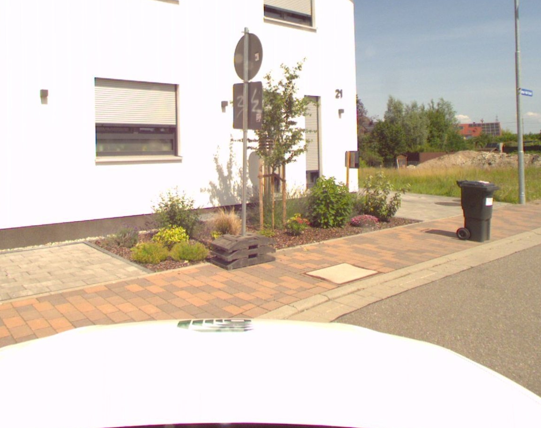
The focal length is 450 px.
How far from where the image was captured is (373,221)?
8.86m

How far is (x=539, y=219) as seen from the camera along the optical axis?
9.94 m

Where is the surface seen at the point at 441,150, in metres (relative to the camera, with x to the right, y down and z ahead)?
(23.87, -9.21, 68.42)

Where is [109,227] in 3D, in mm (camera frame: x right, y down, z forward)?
(-2794, 239, 7607)

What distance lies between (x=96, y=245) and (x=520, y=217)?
848 cm

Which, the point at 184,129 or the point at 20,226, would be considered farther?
the point at 184,129

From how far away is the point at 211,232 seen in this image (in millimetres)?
6669

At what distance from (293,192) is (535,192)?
8.82m

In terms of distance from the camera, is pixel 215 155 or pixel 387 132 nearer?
pixel 215 155

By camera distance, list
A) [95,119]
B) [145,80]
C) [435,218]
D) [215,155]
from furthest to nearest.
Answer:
[435,218] > [215,155] > [145,80] > [95,119]

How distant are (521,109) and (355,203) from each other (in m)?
5.58

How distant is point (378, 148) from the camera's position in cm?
5850

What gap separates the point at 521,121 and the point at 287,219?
7.79 meters

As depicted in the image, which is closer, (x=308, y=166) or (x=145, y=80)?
(x=145, y=80)

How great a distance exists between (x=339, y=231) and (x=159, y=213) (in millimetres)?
3112

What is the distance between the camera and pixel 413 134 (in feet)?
215

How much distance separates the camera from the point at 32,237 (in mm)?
6731

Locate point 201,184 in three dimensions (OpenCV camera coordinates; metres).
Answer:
(-1.40, -0.56, 8.85)

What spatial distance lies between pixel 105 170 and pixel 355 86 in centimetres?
725

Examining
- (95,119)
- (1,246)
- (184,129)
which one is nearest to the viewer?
(1,246)

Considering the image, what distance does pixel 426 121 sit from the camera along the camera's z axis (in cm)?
6678

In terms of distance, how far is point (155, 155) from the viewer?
8.32m

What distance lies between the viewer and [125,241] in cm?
686
